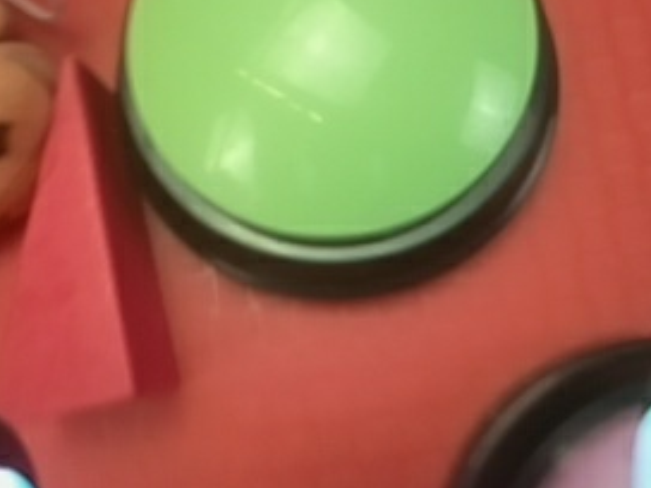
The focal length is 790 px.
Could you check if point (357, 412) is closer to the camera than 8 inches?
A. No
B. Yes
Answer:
B.
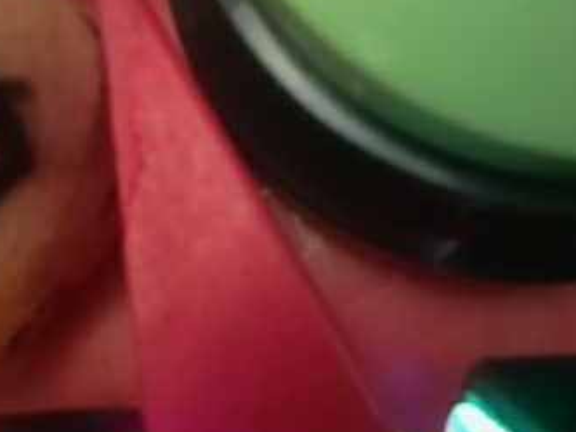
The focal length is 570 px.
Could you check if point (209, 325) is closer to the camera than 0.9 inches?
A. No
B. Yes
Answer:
A.
